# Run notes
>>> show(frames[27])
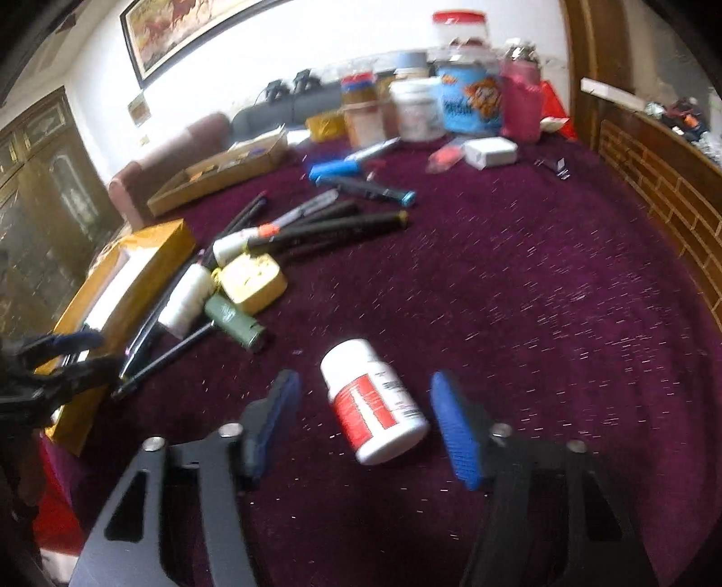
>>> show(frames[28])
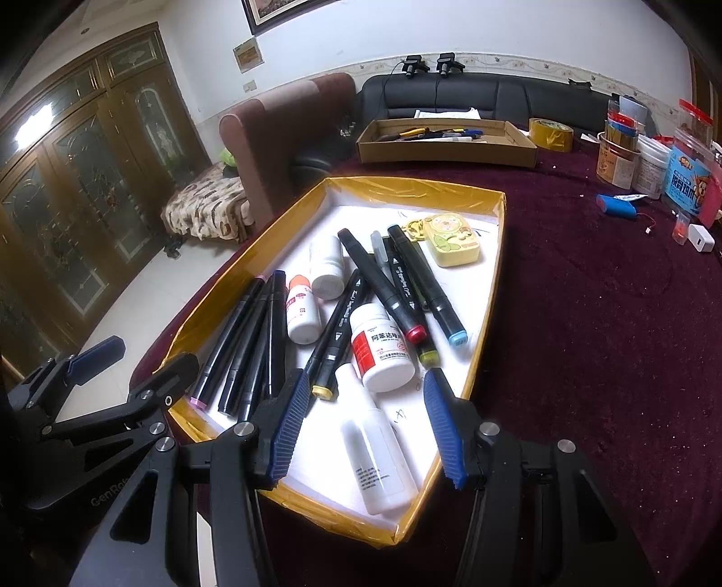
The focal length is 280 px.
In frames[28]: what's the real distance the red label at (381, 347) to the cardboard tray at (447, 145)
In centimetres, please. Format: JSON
{"estimate_cm": 35.7}
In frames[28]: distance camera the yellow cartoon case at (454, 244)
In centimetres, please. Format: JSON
{"estimate_cm": 23.9}
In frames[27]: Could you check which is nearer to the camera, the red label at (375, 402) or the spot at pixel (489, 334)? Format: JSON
{"estimate": "red label at (375, 402)"}
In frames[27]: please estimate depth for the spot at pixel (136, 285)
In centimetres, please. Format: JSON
{"estimate_cm": 22.5}
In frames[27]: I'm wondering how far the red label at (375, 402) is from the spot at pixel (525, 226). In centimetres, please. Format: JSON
{"estimate_cm": 20.4}
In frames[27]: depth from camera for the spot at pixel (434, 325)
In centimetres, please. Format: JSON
{"estimate_cm": 16.6}
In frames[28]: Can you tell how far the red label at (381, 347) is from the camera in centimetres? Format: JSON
{"estimate_cm": 16.8}
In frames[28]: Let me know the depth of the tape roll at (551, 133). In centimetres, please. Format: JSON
{"estimate_cm": 38.8}
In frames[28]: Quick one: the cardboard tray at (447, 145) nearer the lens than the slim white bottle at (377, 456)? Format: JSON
{"estimate": false}
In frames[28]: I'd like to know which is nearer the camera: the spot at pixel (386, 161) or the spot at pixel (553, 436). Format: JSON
{"estimate": "spot at pixel (553, 436)"}
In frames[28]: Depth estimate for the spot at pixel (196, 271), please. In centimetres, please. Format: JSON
{"estimate_cm": 179.1}
